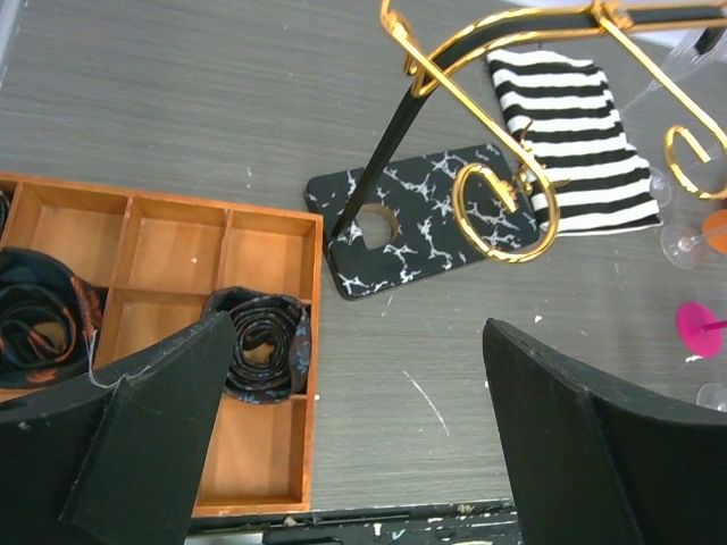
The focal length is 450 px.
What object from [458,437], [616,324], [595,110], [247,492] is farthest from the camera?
[595,110]

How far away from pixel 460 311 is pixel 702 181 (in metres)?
0.502

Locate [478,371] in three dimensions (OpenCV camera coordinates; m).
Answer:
(0.124, 0.105, 0.480)

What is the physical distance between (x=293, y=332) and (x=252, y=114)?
268mm

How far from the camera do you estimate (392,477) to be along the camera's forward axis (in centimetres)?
42.1

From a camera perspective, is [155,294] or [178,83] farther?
[178,83]

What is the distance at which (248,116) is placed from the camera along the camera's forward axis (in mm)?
499

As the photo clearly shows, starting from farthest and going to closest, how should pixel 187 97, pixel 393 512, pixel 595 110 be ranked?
pixel 595 110 → pixel 187 97 → pixel 393 512

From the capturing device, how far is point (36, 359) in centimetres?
32.4

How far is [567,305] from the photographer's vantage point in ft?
1.774

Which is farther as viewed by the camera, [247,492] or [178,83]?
[178,83]

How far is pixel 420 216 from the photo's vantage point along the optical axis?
0.499 meters

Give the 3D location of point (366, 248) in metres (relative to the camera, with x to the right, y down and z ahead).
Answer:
(0.003, -0.027, 0.467)

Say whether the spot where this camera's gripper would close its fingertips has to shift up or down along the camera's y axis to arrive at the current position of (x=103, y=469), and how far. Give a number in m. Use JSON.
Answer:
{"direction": "down", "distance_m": 0.017}

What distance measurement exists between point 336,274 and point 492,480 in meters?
0.262

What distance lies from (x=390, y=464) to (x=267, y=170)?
12.93 inches

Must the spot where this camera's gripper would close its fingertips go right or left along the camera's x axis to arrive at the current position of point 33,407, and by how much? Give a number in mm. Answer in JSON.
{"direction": "left", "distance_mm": 51}

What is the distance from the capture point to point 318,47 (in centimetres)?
55.9

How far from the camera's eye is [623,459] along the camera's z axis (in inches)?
2.78

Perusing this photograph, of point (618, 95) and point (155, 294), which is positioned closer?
point (155, 294)

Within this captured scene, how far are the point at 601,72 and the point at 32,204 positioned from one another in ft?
2.521

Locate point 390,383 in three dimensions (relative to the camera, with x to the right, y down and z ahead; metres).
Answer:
(0.027, 0.110, 0.449)

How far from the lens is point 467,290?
509 millimetres

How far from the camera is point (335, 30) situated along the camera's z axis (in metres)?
0.575

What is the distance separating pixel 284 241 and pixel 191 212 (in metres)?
0.094

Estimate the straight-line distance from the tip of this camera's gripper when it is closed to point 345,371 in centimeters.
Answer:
30.2

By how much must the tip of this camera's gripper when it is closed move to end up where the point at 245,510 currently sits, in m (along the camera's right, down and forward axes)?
(-0.088, 0.163, 0.187)
